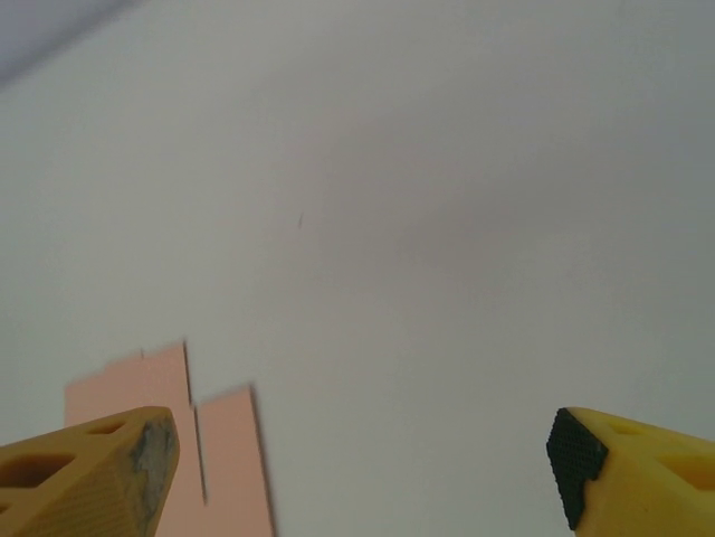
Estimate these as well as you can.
Query: Give the vertical distance between the gripper's pointing direction and the paper box @ (225, 449) in the hand-mounted camera view. [cm] No need to be exact. Return JSON. Positive means down.
Result: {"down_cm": 12}
Query: Exercise: find the lateral displacement from the fingertips to the paper box @ (225, 449). [cm] No need to be exact. Return JSON. Positive means left.
Result: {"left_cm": 7}
Query: By how much should the gripper move forward to bring its tips level with the paper box @ (225, 449)? [cm] No need to be exact. Return JSON.
Result: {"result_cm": 10}
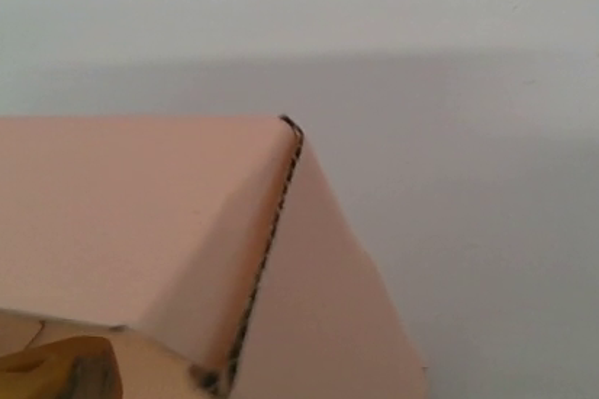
Query: Give the vertical distance between the gripper's pointing direction and the paper box @ (118, 216) in the hand-mounted camera view. [cm] No need to be exact. Return JSON. Positive means down.
Result: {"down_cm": -3}
Query: Exercise: find the lateral displacement from the fingertips to the paper box @ (118, 216). [cm] No need to be exact. Return JSON. Count left as positive.
Result: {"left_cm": 3}
